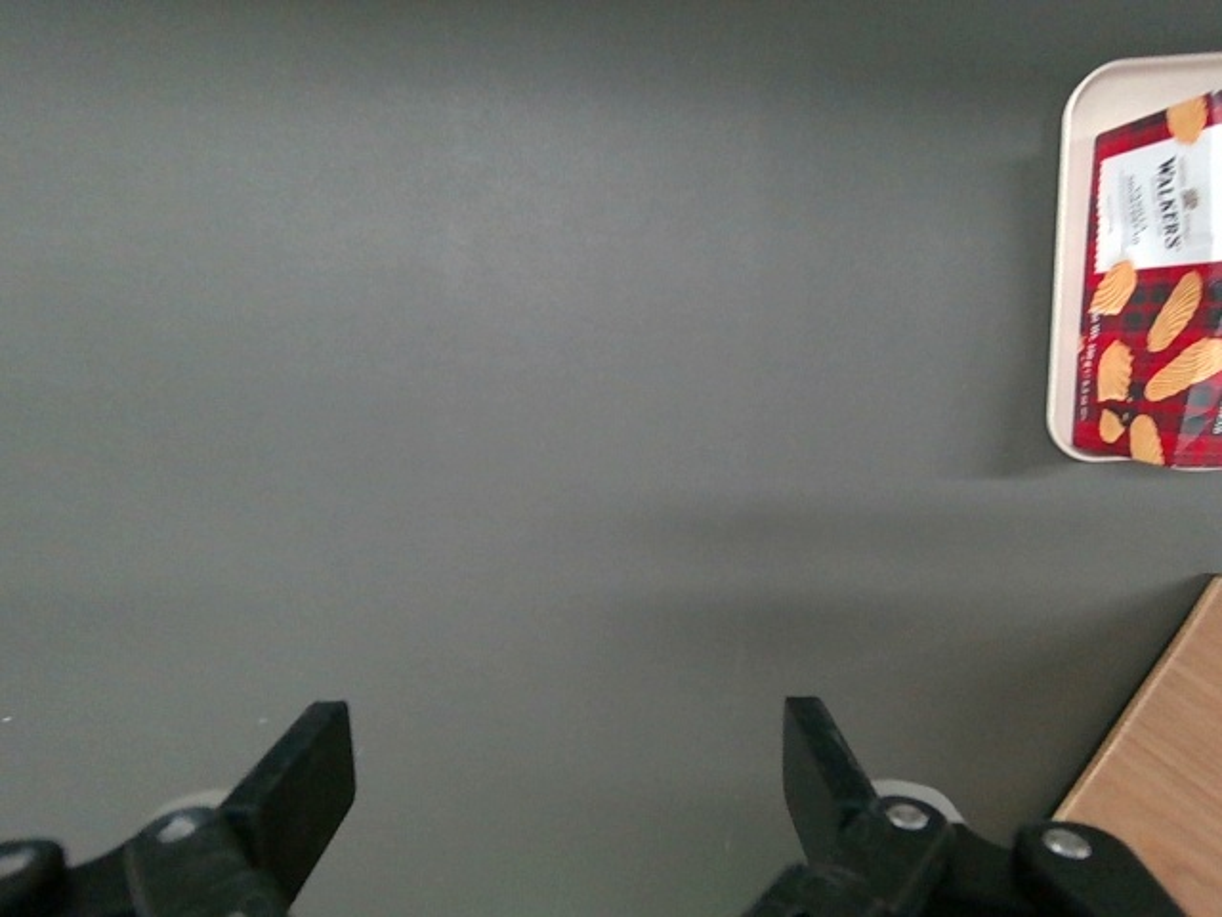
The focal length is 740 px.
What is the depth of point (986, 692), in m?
0.57
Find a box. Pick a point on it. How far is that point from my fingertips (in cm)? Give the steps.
Where the fingertips would meet: at (561, 705), depth ~ 16.3 cm
Box: at (1156, 287), depth ~ 45.7 cm
Forward = object depth - fingertip depth = 45.7 - 16.3 = 29.4 cm
Right of the fingertips ~ 34.7 cm
Down from the fingertips ~ -16.5 cm
Total distance = sqrt(forward**2 + right**2 + down**2) = sqrt(29.4**2 + 34.7**2 + (-16.5)**2) = 48.4 cm
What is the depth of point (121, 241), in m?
0.53
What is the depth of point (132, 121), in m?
0.52
